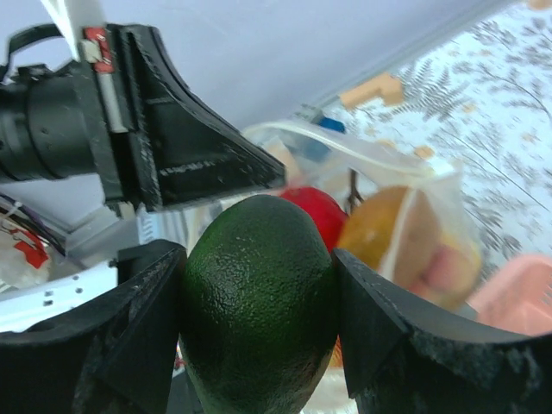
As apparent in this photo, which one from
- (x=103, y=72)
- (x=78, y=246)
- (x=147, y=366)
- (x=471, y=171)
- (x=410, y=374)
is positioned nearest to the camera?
(x=410, y=374)

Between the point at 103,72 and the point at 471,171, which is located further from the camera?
the point at 471,171

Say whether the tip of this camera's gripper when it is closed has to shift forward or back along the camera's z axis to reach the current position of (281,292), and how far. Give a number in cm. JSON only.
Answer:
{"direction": "back", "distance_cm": 4.1}

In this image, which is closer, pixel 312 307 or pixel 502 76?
pixel 312 307

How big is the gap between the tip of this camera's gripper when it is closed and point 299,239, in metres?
0.034

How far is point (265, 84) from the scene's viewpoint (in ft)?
1.983

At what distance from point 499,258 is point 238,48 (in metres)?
0.430

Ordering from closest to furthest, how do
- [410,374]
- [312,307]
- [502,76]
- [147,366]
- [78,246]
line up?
[410,374]
[147,366]
[312,307]
[502,76]
[78,246]

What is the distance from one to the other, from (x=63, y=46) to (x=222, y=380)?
0.505 meters

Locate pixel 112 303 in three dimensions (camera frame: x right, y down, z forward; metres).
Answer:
(-0.039, 0.023, 0.087)

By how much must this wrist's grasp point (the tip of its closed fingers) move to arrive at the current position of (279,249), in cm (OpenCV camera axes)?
(0.8, -0.7, -3.5)

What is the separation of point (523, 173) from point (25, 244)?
710 mm

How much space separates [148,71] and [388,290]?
160 millimetres

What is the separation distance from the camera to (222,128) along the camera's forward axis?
0.701 feet

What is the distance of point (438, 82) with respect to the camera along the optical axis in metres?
0.512

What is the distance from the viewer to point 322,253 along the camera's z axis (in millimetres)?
124

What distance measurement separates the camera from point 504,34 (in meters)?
0.509

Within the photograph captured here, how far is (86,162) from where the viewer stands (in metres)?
0.201

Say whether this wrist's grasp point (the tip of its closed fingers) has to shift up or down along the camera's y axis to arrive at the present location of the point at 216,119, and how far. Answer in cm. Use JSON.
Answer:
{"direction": "up", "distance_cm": 7.1}

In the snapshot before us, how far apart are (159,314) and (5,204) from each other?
63.0 centimetres

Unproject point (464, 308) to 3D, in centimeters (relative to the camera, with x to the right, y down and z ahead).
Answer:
(14.2, 7.7, 28.5)

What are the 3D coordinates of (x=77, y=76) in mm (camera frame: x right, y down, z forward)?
(-94, -62, 172)

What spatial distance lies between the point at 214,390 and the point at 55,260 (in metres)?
0.651

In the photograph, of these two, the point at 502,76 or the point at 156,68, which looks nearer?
the point at 156,68

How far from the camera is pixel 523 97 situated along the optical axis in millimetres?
449

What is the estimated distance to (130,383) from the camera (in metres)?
0.080

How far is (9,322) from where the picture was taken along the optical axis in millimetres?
331
